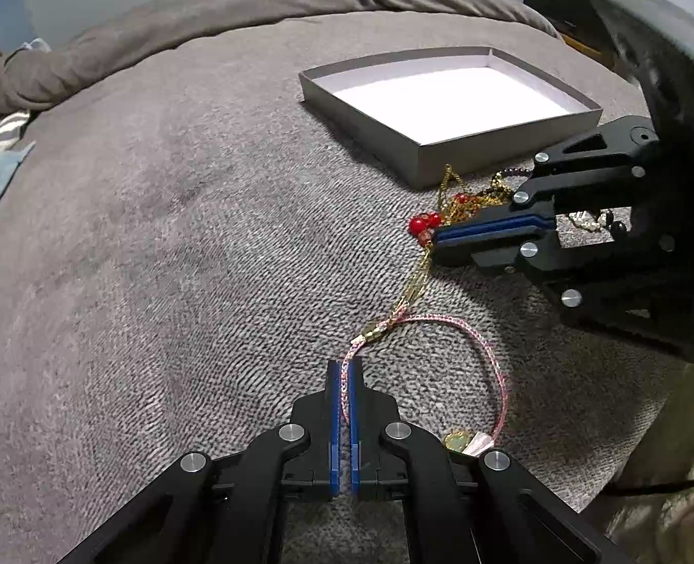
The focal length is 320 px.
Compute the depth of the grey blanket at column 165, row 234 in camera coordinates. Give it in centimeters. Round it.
Depth: 19 centimeters.
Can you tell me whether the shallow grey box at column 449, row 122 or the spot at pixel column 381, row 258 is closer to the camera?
The spot at pixel column 381, row 258 is closer to the camera.
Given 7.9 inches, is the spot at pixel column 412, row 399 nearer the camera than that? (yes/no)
yes
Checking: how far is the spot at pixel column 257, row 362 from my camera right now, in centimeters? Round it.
13 centimeters from the camera.
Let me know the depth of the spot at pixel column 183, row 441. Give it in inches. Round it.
Depth: 4 inches.
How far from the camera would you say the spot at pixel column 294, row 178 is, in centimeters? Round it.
I'd say 21 centimeters.
